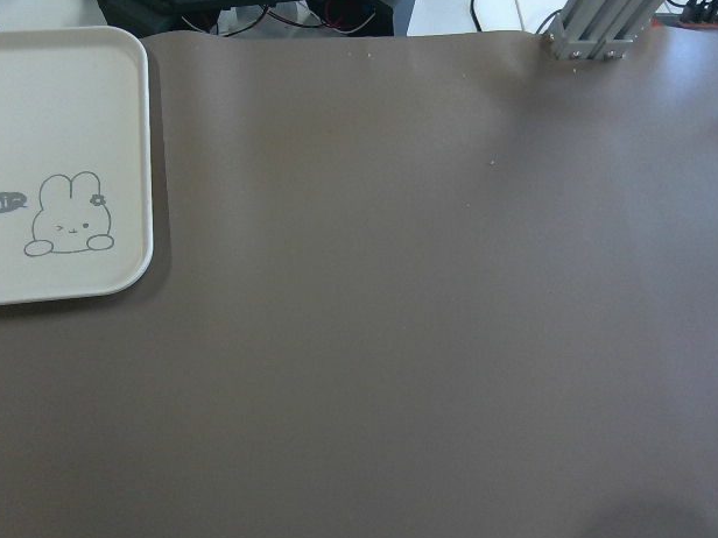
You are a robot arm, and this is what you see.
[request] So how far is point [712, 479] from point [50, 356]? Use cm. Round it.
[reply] 46
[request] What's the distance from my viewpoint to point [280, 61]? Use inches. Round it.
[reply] 18
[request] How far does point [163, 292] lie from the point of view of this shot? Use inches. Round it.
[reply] 15
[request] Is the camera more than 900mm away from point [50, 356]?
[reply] no
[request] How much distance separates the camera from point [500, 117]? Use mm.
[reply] 453
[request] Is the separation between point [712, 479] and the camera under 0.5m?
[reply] yes
